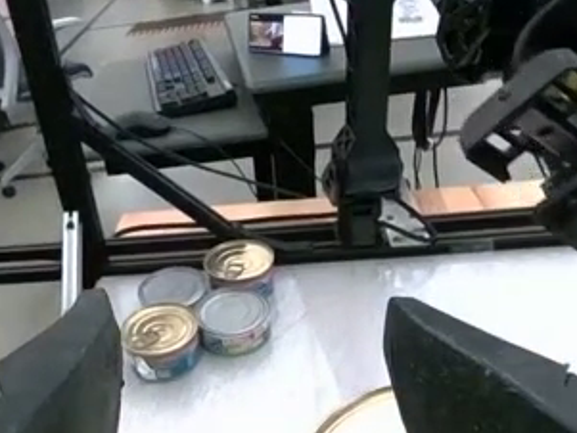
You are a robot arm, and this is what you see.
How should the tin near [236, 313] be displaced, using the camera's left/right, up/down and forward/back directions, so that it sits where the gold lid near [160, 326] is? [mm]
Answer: left: 87 / down: 12 / back: 20
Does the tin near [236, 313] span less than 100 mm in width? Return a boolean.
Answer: True
